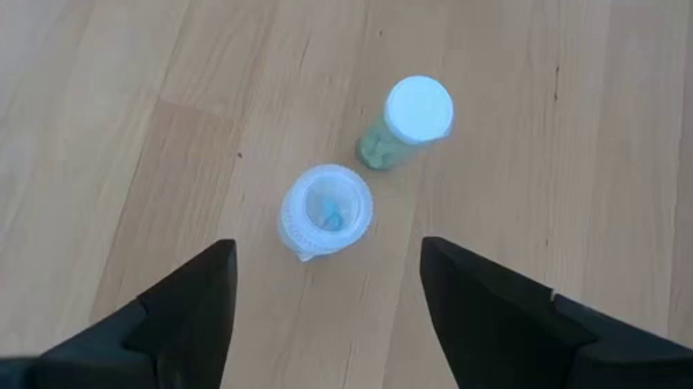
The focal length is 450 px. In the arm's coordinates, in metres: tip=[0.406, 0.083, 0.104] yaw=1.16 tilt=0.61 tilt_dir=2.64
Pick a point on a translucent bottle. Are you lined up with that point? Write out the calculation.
Translucent bottle: pixel (414, 121)
Where the gripper would land if lowered vertically: (302, 279)
Gap right in the picture ≈ 0.037 m
Gap up in the picture ≈ 0.058 m
Picture right, in the arm's axes = (cos(yaw), sin(yaw)) = (cos(1.16), sin(1.16)) = (0.399, 0.917)
Picture up, in the arm's axes = (-sin(yaw), cos(yaw)) = (-0.917, 0.399)
Move = gap right * picture right + gap up * picture up = 0.037 * (0.399, 0.917) + 0.058 * (-0.917, 0.399) = (-0.038, 0.057) m
New position = tip + move = (0.406, 0.083) + (-0.038, 0.057) = (0.368, 0.140) m
Length of the move = sqrt((-0.038)^2 + 0.057^2) = 0.069 m
Lined up (within 0.02 m)? 0.069 >= 0.02, so no
